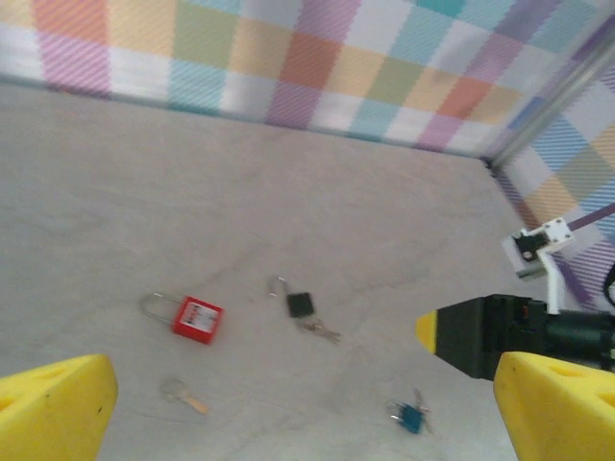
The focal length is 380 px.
Input: Cropping in from just one edge, from which edge, top or bottom, would the key @ (183, 395) survive longer than the red padlock @ (197, 319)?
Output: top
Input: If the photo were flipped upside down, which of the key @ (183, 395) or the red padlock @ (197, 319) would end up nearer the bottom edge?
Output: the red padlock
Input: Suppose the red padlock @ (197, 319) and a cup placed at the exact middle of the image trade positions. Which way does the cup travel, left or right?
Output: left
Input: From the viewpoint of someone looking out from the camera, is the red padlock @ (197, 319) on their right or left?
Output: left
